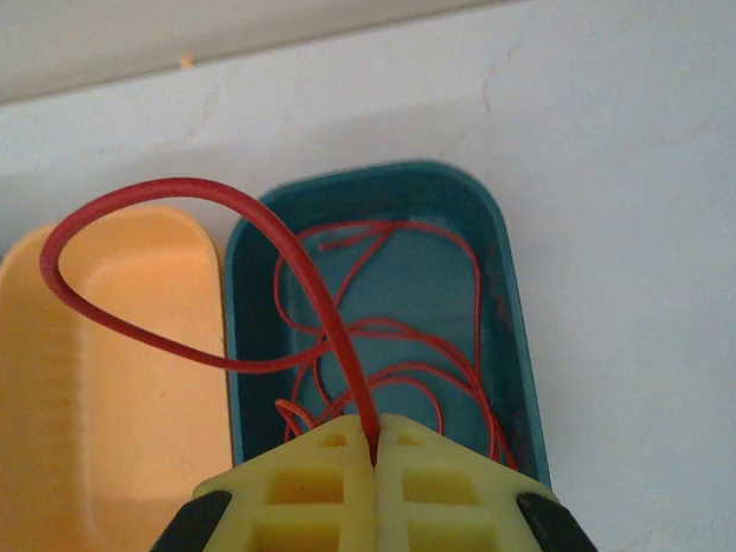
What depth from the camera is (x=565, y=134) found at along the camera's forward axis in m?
0.316

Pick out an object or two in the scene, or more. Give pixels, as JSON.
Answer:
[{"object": "red cable", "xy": [335, 311]}]

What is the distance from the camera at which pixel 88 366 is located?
1.143 ft

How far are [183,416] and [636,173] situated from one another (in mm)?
354

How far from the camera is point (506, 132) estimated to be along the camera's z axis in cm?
32.4

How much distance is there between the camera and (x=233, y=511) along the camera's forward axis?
0.060 metres

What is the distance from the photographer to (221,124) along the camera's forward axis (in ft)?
1.199

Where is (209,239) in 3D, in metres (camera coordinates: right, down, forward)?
(-0.096, -0.022, 0.279)

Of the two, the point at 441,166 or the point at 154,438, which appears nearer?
the point at 441,166

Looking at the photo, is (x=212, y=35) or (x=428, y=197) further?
(x=212, y=35)

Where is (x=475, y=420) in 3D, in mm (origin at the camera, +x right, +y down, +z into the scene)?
(68, 93, 295)

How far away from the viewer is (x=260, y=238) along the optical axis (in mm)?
295

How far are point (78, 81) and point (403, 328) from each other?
358mm

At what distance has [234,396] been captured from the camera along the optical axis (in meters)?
0.261

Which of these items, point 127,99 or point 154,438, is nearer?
point 154,438

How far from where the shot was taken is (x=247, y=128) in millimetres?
361

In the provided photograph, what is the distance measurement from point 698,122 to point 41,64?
1.639ft

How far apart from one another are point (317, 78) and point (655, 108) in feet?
0.791
